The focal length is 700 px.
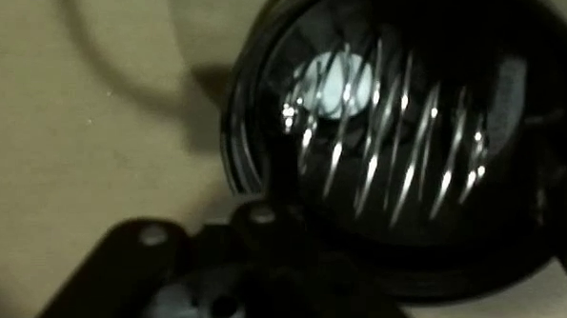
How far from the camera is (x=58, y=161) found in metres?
0.26

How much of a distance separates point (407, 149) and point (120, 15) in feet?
0.34

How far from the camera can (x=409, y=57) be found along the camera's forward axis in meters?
0.19

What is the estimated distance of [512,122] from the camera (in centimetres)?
18.1

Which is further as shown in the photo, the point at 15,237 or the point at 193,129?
the point at 15,237

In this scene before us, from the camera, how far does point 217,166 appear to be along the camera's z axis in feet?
0.80

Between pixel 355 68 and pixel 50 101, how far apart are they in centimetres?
11.6

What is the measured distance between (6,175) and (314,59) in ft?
0.46

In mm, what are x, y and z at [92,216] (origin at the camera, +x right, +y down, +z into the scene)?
(-72, 21, 267)

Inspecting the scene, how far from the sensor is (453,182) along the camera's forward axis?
0.622ft

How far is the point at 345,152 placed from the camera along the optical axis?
0.20 metres

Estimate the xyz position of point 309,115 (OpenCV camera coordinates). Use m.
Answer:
(0.007, -0.012, 0.196)

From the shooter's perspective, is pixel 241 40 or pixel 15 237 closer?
pixel 241 40

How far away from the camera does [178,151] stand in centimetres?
24.6

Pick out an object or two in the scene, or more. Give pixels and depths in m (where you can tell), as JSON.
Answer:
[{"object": "upturned black lid", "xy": [441, 288], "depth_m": 0.191}, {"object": "wire whisk ball", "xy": [389, 133]}]

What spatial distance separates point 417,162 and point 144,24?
0.10 metres

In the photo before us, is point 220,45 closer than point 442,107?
No

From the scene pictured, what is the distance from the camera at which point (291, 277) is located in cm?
9.9
